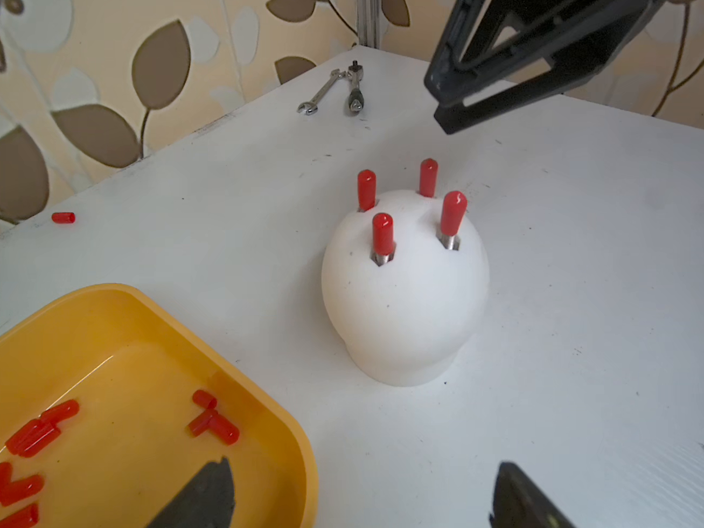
Query: Distance of the spot at pixel 432,491 relative to the spot at pixel 622,330 (millimeters)? Tell me briefly.
Result: It's about 200 millimeters.
Query: Which is farther away in this picture, the spot at pixel 432,491 or the spot at pixel 521,199? Tell me briefly.
Result: The spot at pixel 521,199 is further.
Query: From the camera's point of view, is the spot at pixel 145,209 or the spot at pixel 154,144 farther away? Tell me briefly.
Result: Looks like the spot at pixel 154,144.
Query: Distance of the spot at pixel 77,241 from the lens (millimeters)? Tell me briefly.
Result: 413 millimeters from the camera.
Query: What's the distance from my viewpoint to the spot at pixel 283,285 (millimeters)? Tell me briefly.
Result: It's roughly 347 millimeters from the lens.
Query: Could you tell me how far apart the spot at pixel 283,285 and the spot at pixel 145,209 really are (millimeters)? Tell me briefly.
Result: Roughly 219 millimeters.
